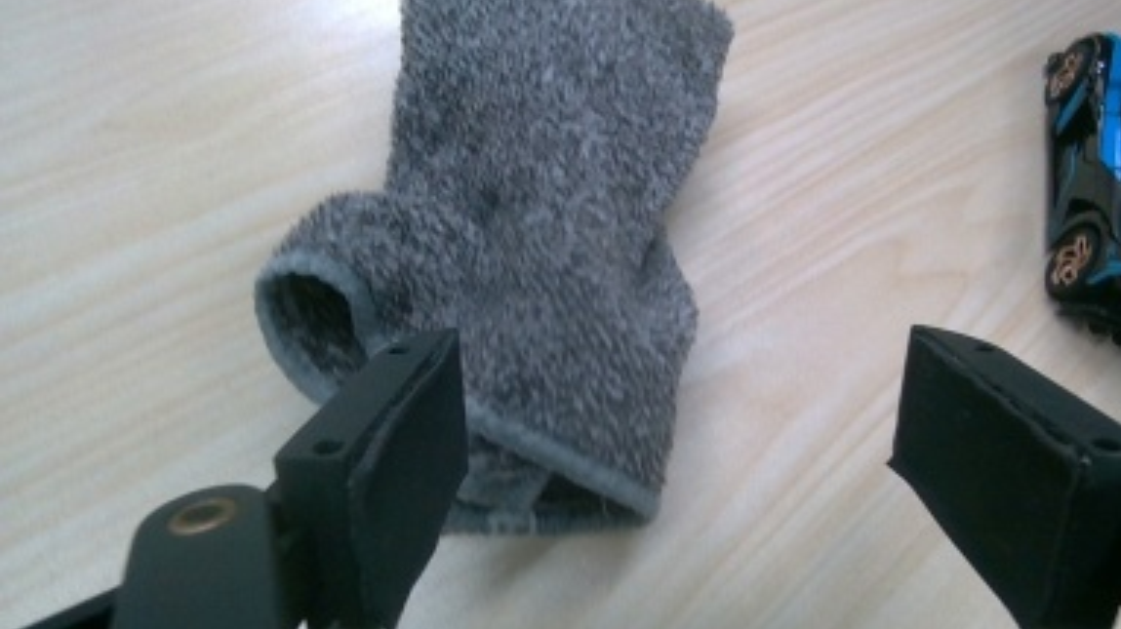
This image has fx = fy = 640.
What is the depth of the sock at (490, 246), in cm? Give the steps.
True size ≈ 8.6 cm
Edge pixels: (299, 222), (679, 271)
Apparent size = sqrt((679 - 299)^2 + (271 - 222)^2) = 383 px
Distance from the camera = focal length * true size / apparent size = 640 * 8.6 / 383 = 14.4 cm
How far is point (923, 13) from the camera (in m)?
0.262
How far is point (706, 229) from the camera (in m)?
0.199
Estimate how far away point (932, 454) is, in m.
0.092
